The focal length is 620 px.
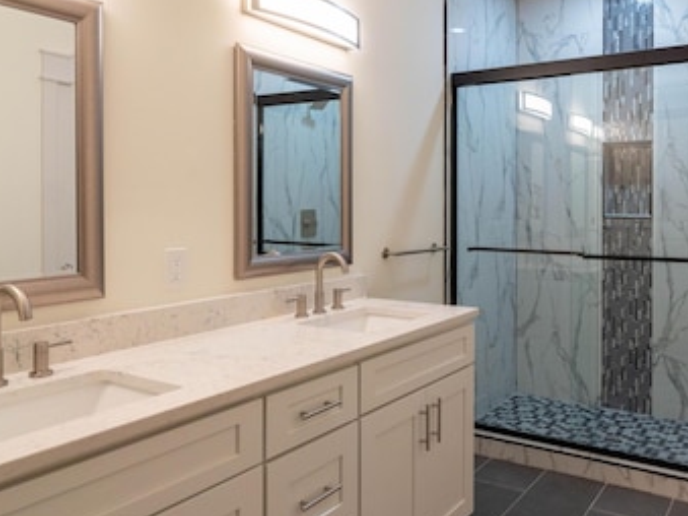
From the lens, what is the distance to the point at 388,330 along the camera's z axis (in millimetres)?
2075

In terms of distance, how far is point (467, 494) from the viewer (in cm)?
237

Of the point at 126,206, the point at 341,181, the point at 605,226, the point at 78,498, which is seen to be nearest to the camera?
the point at 78,498

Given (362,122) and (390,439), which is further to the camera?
(362,122)

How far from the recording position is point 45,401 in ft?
5.15

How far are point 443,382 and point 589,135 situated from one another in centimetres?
200

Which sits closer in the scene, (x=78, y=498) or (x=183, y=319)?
(x=78, y=498)

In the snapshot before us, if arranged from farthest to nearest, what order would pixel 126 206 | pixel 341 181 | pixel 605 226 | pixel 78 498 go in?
pixel 605 226 > pixel 341 181 > pixel 126 206 > pixel 78 498

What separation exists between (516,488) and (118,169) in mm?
2149

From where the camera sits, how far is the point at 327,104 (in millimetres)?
2501

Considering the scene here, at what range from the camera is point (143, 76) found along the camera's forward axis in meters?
1.89

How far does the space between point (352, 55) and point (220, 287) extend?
3.78ft

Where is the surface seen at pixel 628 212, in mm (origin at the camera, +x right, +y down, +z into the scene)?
(1655, -262, 3382)

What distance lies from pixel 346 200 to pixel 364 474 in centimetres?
116

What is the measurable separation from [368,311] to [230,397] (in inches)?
43.5

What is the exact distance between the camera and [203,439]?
140 cm

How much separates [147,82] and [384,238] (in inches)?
52.1

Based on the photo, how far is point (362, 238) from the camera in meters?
2.76

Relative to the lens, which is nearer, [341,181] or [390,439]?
[390,439]

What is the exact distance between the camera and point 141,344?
191 cm

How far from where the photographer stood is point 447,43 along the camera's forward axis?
3246 millimetres

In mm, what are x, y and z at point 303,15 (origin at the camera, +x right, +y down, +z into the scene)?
(-143, -906, 2295)

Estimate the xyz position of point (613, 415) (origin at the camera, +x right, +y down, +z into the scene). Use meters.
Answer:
(1.57, 0.92, 3.47)
